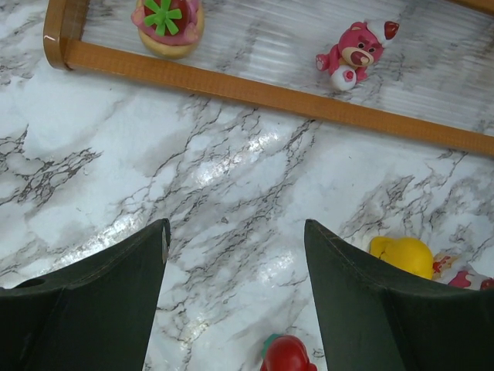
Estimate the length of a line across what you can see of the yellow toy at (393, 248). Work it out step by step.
True size: about 5.8 cm
Edges: (371, 240), (433, 263)
Size in pixels = sqrt((433 - 371)^2 + (263 - 240)^2) = 66 px
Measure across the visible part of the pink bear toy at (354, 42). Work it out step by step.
True size: about 3.5 cm
Edges: (345, 32), (373, 63)
Size in pixels = sqrt((373 - 345)^2 + (63 - 32)^2) = 42 px
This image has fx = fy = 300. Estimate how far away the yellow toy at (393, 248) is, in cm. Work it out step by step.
Distance from the camera = focal length * true size / size in pixels = 300 * 5.8 / 66 = 26.4 cm
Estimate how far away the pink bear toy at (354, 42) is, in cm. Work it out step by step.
Distance from the camera = focal length * true size / size in pixels = 300 * 3.5 / 42 = 25.0 cm
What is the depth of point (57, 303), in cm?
6.5
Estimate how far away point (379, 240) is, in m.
0.297
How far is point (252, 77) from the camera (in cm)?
28.6
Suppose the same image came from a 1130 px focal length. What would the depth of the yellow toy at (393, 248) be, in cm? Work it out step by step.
Distance from the camera = focal length * true size / size in pixels = 1130 * 5.8 / 66 = 99.3 cm
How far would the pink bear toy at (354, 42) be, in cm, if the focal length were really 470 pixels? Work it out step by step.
Distance from the camera = focal length * true size / size in pixels = 470 * 3.5 / 42 = 39.2 cm
